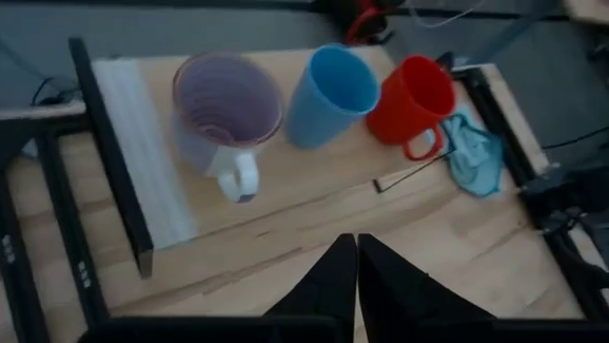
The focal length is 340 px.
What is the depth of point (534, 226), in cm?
80.3
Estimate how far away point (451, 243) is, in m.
0.668
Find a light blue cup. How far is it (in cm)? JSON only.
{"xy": [337, 93], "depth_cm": 37.2}
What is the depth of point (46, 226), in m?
0.391
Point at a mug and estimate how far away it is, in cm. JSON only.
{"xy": [227, 116], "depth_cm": 34.3}
